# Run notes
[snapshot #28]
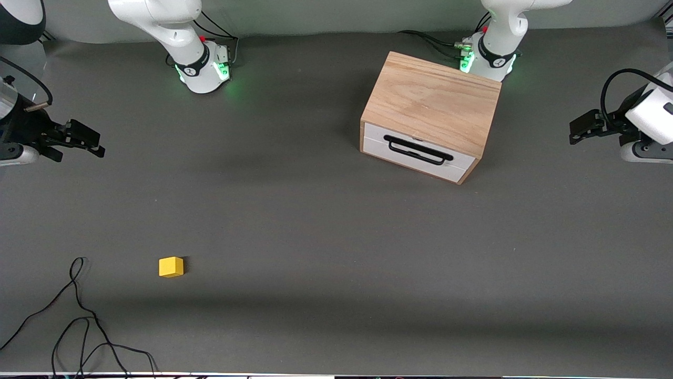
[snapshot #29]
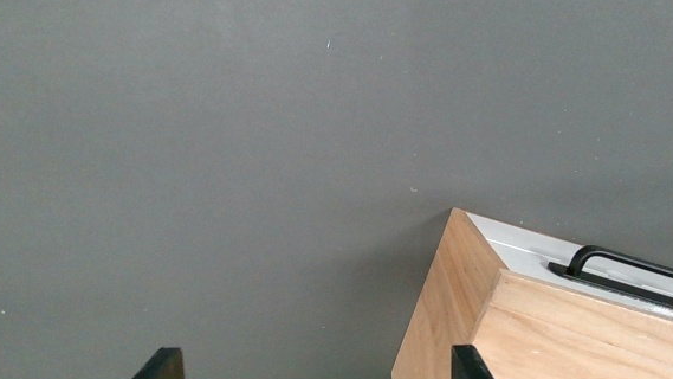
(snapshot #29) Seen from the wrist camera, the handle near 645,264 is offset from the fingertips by 29.0cm right.
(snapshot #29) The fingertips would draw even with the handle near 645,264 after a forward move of 26.4cm.
